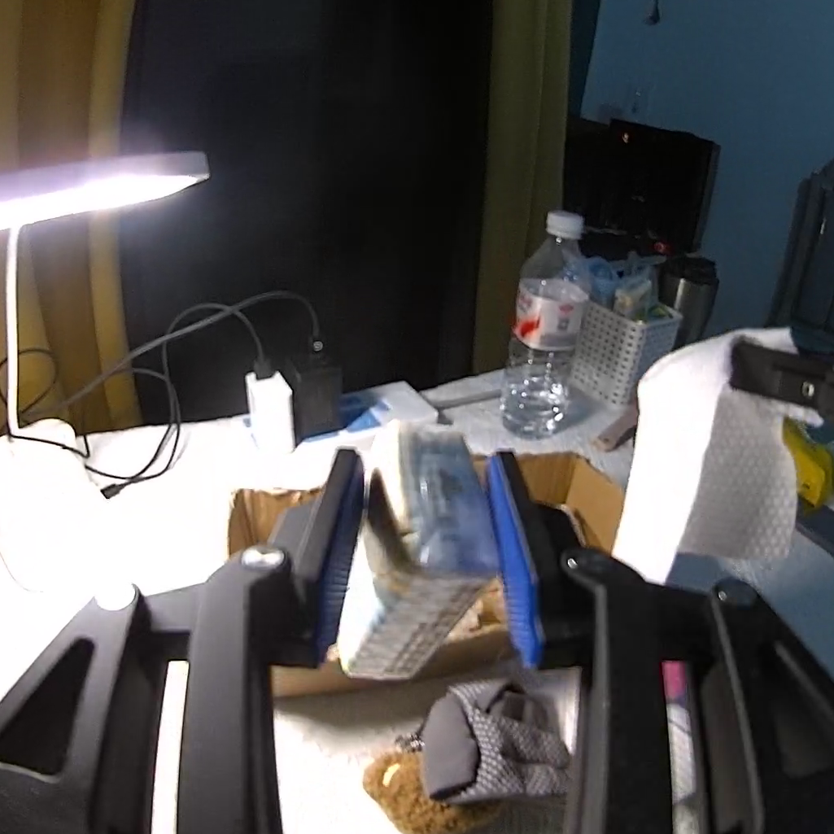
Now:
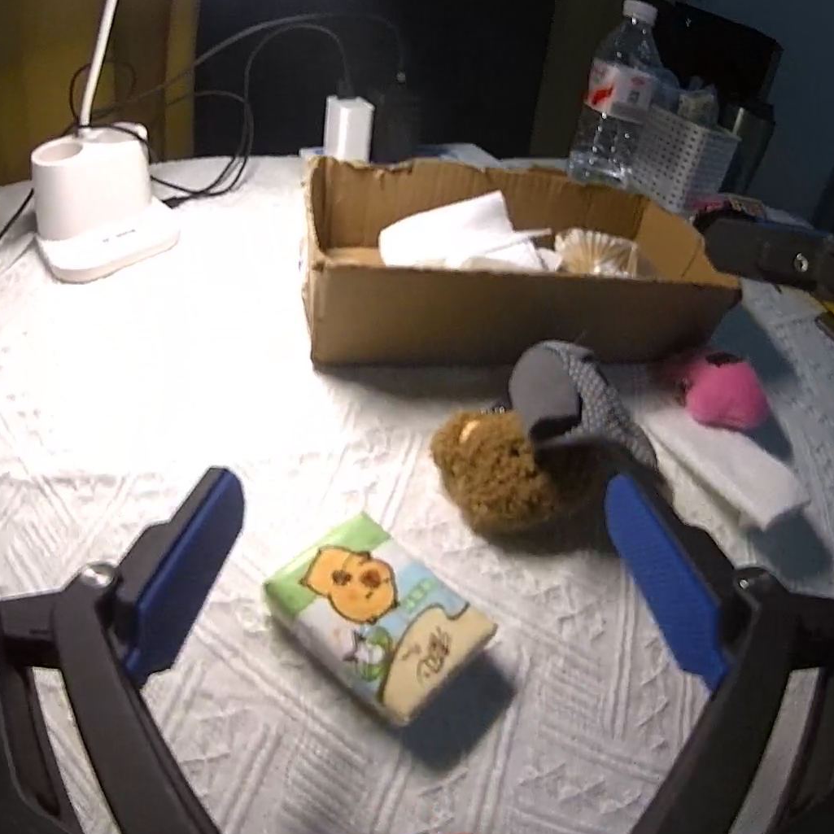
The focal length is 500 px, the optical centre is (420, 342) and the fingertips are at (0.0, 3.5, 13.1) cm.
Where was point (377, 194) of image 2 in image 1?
[298, 509]
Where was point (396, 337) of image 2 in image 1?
[324, 680]
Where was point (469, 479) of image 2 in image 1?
[395, 810]
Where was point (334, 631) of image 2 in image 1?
out of view
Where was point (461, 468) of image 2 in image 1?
[387, 802]
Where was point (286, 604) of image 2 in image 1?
out of view
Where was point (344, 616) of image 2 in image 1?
out of view
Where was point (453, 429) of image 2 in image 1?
[377, 772]
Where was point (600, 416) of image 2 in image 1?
[492, 776]
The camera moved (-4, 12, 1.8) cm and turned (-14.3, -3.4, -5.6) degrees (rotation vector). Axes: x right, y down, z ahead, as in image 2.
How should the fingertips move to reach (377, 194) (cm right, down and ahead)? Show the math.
In image 1: (298, 509)
Lens distortion: too large to triangulate
Depth by eye: about 31.2 cm
Right of the camera: about -2.7 cm
Down from the camera: about -9.6 cm
From the fingertips = (right, down, depth) - fingertips = (-2.7, -9.6, 31.2) - (0.0, 3.5, 13.1) = (-2.7, -13.1, 18.1) cm
Between the fingers? no
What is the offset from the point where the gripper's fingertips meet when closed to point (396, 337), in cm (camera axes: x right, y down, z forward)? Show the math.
In image 1: (324, 680)
Lens distortion: too large to triangulate
Depth by eye: about 24.1 cm
Right of the camera = (x - centre x) * depth / focal length = (396 - 420) * 24.1 / 500 = -1.2 cm
Down from the camera = (y - centre y) * depth / focal length = (337 - 342) * 24.1 / 500 = -0.2 cm
From the fingertips = (right, down, depth) - fingertips = (-1.2, -0.2, 24.1) - (0.0, 3.5, 13.1) = (-1.2, -3.7, 11.0) cm
Between the fingers? no
